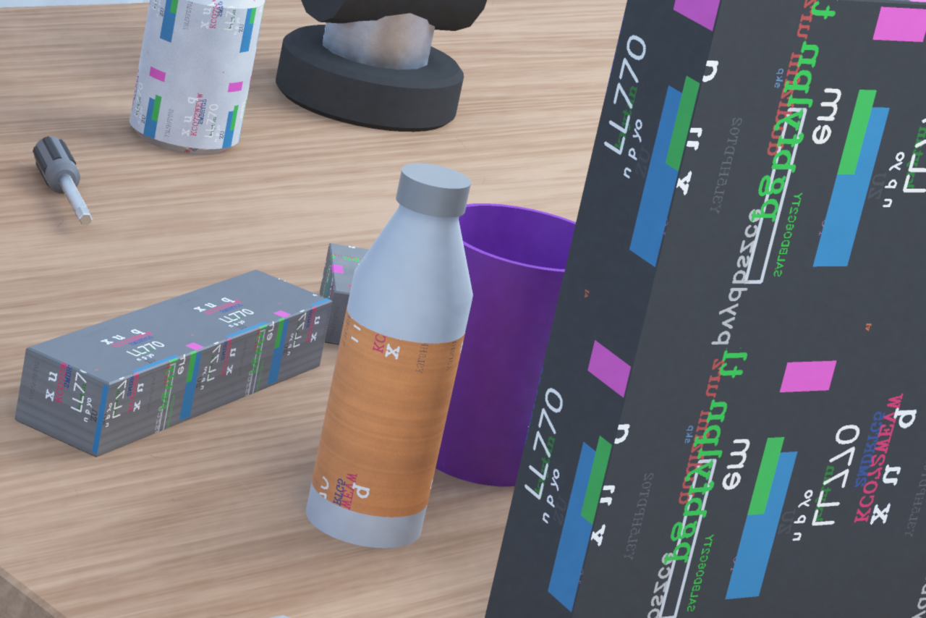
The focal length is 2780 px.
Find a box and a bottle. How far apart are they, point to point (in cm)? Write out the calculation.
Box: at (171, 361), depth ≈ 125.8 cm
Bottle: at (396, 367), depth ≈ 117.4 cm
Gap across the image ≈ 10.4 cm
Depth gap = 125.8 − 117.4 = 8.4 cm
Straight-line distance = √(gap across the image² + depth gap²) = √(10.4² + 8.4²) = 13.4 cm
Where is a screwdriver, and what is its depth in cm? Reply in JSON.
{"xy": [61, 173], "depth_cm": 153.7}
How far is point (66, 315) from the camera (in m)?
1.381
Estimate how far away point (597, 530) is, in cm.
107.3
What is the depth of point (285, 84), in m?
1.802
